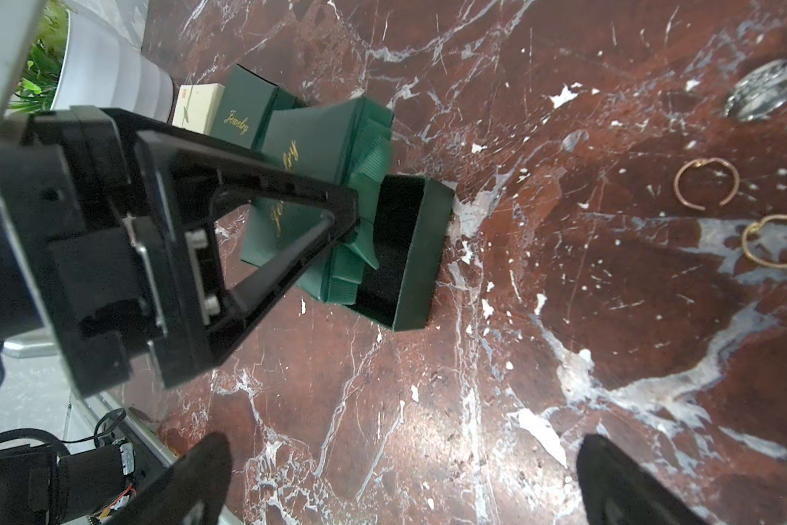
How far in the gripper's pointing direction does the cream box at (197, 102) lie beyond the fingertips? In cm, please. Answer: About 32.1 cm, forward only.
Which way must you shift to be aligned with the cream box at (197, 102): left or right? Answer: Left!
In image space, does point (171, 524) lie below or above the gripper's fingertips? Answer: In the frame, point (171, 524) is below the gripper's fingertips.
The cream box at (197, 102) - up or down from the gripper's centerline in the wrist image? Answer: I'd say up.
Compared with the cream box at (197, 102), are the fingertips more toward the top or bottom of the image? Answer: The fingertips are nearer the bottom of the image than the cream box at (197, 102).
